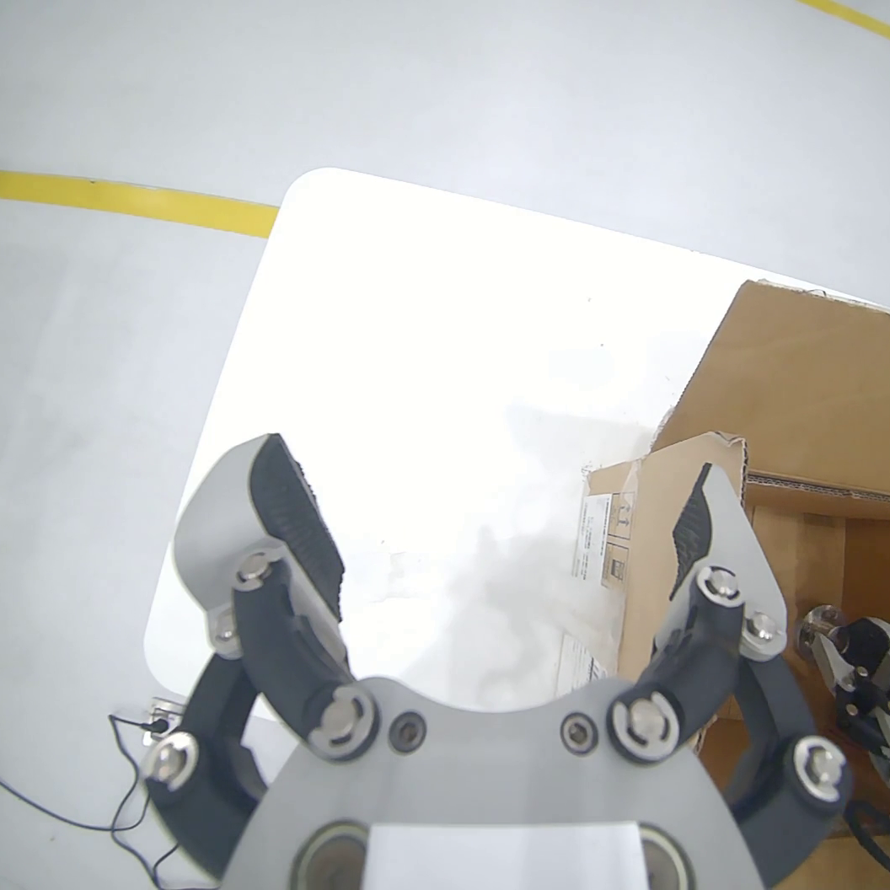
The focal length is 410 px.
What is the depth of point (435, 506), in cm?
41.2
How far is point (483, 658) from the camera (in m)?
0.395
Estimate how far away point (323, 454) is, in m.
0.413
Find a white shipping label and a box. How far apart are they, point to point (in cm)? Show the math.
White shipping label: at (588, 564), depth ≈ 37.7 cm
Box: at (884, 449), depth ≈ 23.6 cm
Difference in the image plane ≈ 18.7 cm
Depth difference = 37.7 - 23.6 = 14.1 cm
Distance = √(difference in the image plane² + depth difference²) = √(18.7² + 14.1²) = 23.4 cm
